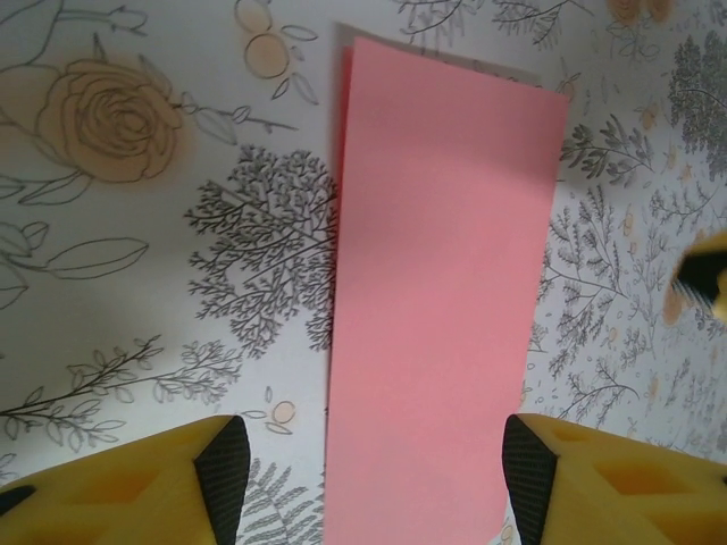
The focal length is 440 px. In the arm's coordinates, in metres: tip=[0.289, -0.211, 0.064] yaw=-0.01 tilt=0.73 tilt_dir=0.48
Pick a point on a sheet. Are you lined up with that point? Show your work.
Sheet: pixel (437, 308)
Spot straight below the gripper: (273, 373)
Gap right in the image: about 0.069 m
Gap up in the image: about 0.011 m
Image right, in the arm's axes = (cos(yaw), sin(yaw)) = (cos(-0.01), sin(-0.01)) = (1.000, -0.010)
Image up, in the arm's axes = (-sin(yaw), cos(yaw)) = (0.010, 1.000)
Move = gap right * image right + gap up * image up = 0.069 * (1.000, -0.010) + 0.011 * (0.010, 1.000) = (0.069, 0.010) m
Target = tip + move = (0.289, -0.211) + (0.069, 0.010) = (0.358, -0.201) m
Distance to move = sqrt(0.069^2 + 0.010^2) = 0.070 m
Lined up (within 0.02 m)? 0.070 >= 0.02, so no
